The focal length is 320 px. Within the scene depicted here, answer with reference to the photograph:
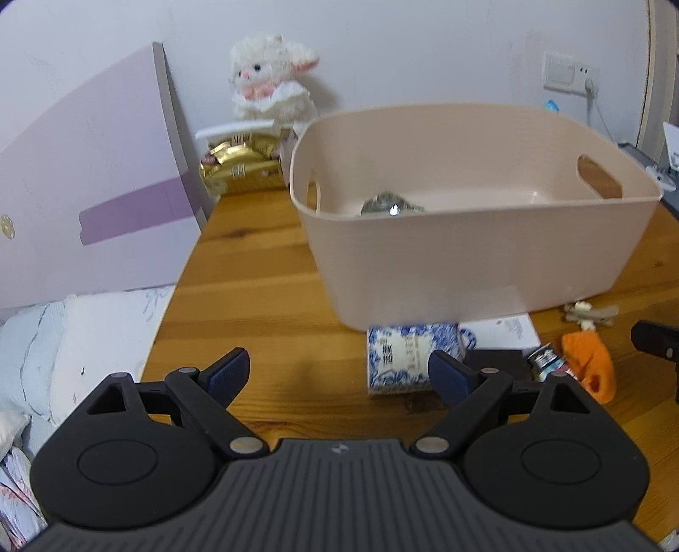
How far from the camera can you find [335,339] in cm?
24.5

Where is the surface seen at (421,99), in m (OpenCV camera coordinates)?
(0.161, -0.357, 0.550)

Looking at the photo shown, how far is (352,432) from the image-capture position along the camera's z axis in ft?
0.625

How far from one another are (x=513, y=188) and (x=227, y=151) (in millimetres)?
397

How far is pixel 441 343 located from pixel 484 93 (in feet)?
1.921

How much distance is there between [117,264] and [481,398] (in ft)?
2.778

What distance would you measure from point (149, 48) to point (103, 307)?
65.8cm

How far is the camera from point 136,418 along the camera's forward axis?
0.061 metres

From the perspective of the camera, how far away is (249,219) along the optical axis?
39.2 centimetres

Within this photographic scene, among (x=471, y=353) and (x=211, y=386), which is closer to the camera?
(x=211, y=386)

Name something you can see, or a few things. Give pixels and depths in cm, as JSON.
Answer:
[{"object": "small grey-and-white toy", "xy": [592, 316], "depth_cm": 20.5}, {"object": "beige plastic bin", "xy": [475, 254], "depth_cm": 16.7}, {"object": "lilac board", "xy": [93, 178], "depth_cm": 52.9}, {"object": "white card", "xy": [505, 331], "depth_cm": 20.9}, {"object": "blue-and-white patterned packet", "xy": [407, 356], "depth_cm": 20.0}, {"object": "gold packet", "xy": [239, 167], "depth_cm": 41.7}]

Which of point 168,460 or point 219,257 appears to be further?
point 219,257

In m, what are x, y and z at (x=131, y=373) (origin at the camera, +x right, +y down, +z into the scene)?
(-0.447, 0.204, 0.548)

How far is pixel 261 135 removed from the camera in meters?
0.415

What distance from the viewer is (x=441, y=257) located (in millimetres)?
169

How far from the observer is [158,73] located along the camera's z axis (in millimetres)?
434

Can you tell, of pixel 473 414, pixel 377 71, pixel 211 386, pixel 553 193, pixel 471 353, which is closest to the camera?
pixel 473 414

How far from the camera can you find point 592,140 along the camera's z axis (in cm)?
22.5
